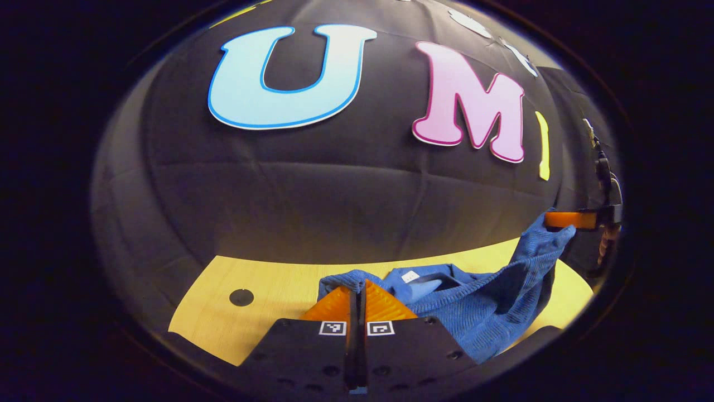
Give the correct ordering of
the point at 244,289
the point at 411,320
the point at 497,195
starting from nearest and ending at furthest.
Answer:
the point at 411,320
the point at 244,289
the point at 497,195

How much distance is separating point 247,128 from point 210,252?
1.251ft

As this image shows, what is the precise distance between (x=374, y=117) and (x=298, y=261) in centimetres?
38.8

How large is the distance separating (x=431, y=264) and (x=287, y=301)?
0.37 metres

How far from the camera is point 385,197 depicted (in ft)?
1.14

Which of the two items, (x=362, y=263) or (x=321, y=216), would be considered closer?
(x=321, y=216)

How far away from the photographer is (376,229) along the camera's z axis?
375 mm

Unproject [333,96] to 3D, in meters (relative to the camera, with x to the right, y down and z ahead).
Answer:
(-0.039, -0.209, 0.250)

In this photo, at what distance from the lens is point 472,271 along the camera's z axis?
1.266 ft

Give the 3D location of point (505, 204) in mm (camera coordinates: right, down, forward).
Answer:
(459, -3, 410)

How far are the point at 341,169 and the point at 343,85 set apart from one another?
0.18m

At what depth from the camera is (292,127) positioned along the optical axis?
0.851ft

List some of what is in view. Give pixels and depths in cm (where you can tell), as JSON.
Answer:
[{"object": "white neck label", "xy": [409, 276], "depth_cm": 36.4}, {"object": "blue corduroy garment", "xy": [485, 305]}, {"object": "wooden table", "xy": [268, 279], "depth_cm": 34.8}]

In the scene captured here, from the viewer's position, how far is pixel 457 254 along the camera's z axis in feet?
1.53

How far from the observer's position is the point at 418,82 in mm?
256

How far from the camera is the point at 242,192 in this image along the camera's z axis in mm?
294

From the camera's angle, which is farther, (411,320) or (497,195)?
(497,195)

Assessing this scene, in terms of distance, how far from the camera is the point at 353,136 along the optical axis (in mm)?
288
